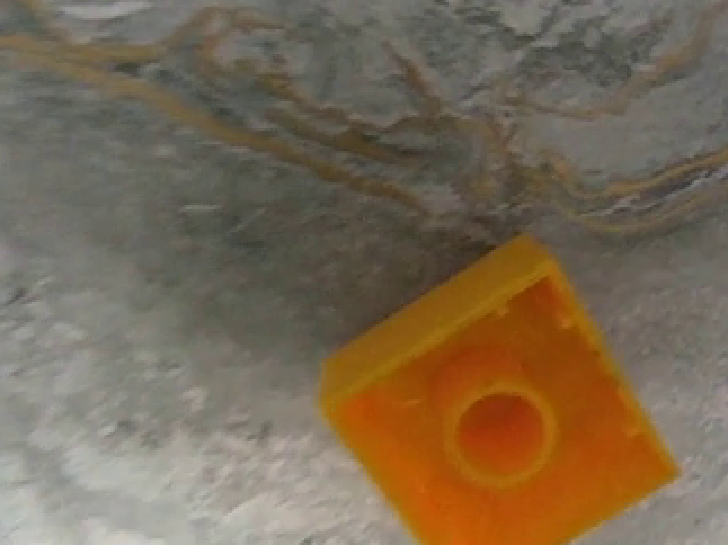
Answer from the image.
* **the orange lego at pixel (487, 408) grip opening:** 1.2 in
